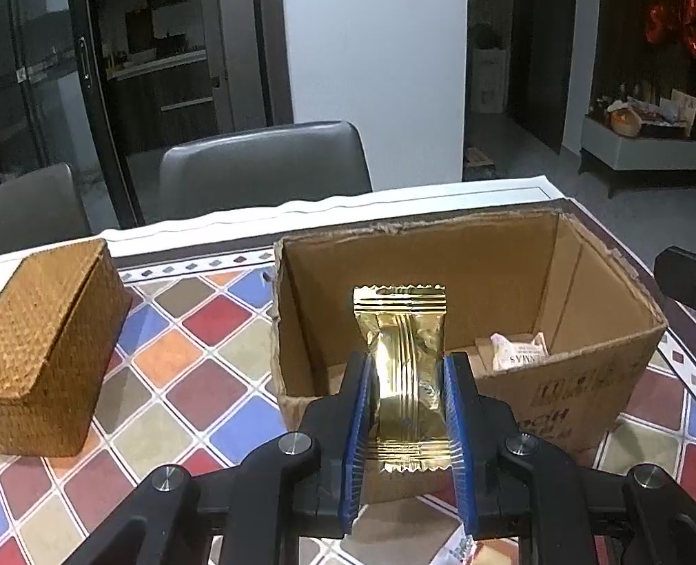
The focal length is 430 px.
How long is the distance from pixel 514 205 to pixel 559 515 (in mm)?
633

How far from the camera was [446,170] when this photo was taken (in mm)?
1480

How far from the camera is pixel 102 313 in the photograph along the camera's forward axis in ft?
1.417

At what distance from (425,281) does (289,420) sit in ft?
0.584

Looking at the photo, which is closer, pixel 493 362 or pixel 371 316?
pixel 371 316

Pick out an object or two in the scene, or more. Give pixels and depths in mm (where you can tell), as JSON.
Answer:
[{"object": "woven wicker box", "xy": [43, 347]}, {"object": "white wrapped snack", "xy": [519, 349], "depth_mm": 335}, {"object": "gold foil snack packet", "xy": [404, 340], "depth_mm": 124}, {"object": "open cardboard box", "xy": [591, 394], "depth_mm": 223}]

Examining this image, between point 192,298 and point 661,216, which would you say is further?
point 661,216

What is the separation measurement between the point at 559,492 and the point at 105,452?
0.408m

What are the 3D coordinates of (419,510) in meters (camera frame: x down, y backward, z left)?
(0.171, -0.280, -0.048)

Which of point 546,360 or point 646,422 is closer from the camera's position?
point 546,360

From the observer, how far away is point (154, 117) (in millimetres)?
2984

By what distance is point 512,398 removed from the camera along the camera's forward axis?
210mm

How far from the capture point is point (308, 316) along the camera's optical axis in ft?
1.143

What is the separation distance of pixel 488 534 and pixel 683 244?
7.367 ft

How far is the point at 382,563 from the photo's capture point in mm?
251

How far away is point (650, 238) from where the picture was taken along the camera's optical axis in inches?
66.17

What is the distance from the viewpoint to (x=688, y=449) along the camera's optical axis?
262mm

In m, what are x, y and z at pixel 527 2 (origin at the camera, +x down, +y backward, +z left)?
(-2.169, -2.530, -1.322)
